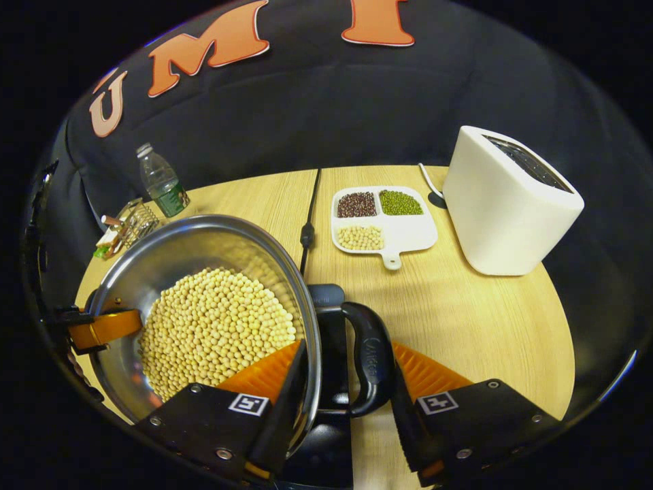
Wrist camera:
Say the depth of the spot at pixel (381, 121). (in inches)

roughly 16.6 inches

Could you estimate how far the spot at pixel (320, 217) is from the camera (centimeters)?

roughly 32.1 centimeters

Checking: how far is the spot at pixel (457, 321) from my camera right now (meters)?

roughly 0.195 meters

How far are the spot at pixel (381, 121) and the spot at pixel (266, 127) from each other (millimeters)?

roughly 276 millimeters

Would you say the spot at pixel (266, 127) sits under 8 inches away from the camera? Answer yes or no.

no

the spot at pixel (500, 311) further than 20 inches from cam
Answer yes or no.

no

